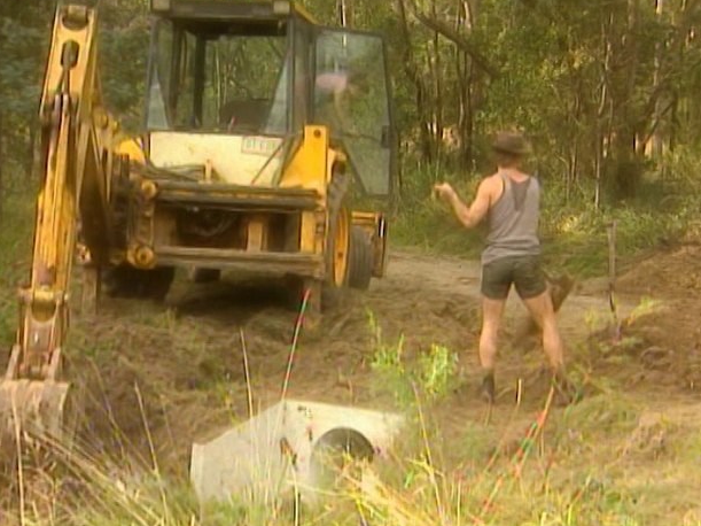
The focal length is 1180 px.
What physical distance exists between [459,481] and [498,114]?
58.7ft

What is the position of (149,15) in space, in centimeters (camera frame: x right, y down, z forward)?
(-180, -221, 1055)

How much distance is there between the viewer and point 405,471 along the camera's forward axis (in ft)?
17.4

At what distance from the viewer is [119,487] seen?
196 inches

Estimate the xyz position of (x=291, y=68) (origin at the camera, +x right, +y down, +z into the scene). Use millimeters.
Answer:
(-488, -1623, 9835)

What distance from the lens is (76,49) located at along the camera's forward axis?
22.0 ft

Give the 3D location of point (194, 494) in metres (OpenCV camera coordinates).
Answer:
(-0.74, 1.10, 5.61)

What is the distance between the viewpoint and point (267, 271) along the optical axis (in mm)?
9144

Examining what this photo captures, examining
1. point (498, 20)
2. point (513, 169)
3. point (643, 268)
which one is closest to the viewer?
point (513, 169)

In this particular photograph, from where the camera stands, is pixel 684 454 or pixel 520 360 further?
pixel 520 360

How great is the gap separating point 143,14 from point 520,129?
32.3ft

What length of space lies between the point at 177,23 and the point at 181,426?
468cm

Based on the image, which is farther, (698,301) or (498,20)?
(498,20)

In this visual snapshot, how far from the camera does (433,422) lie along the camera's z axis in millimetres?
6086

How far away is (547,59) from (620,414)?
554 inches

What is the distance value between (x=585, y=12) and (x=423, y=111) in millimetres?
8418

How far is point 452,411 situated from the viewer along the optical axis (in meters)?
6.70

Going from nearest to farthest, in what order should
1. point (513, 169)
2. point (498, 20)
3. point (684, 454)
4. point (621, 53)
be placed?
point (684, 454) → point (513, 169) → point (621, 53) → point (498, 20)

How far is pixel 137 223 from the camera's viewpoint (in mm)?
8912

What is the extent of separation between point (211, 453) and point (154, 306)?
3925 mm

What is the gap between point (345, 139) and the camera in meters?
11.0

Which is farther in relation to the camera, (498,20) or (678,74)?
(498,20)

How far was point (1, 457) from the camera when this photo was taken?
545 centimetres
